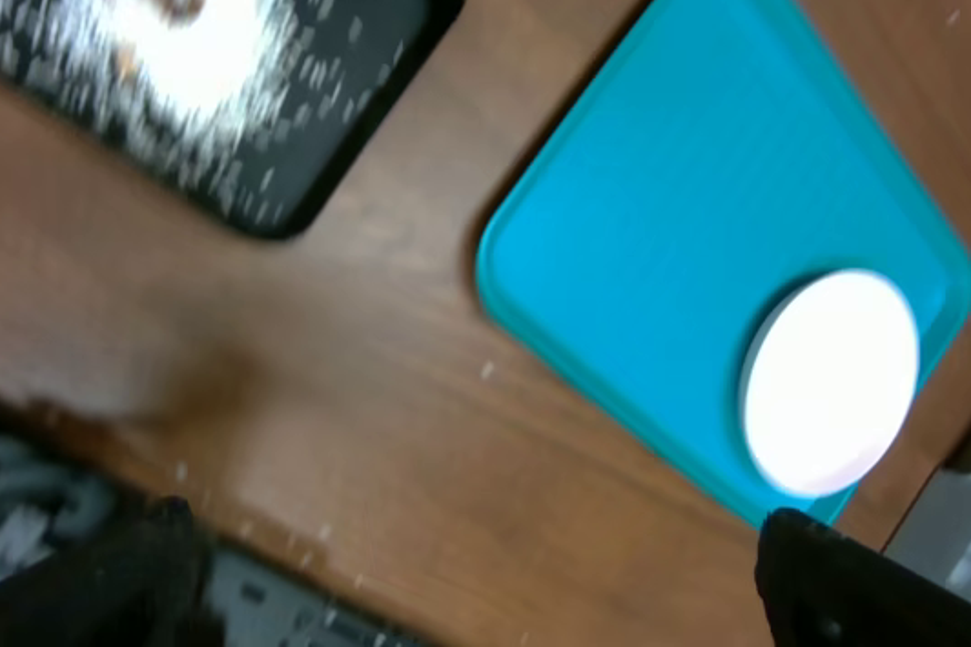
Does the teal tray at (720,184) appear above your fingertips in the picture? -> Yes.
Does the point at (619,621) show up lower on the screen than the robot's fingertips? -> Yes.
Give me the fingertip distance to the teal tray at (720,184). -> 15.7 inches in a straight line.
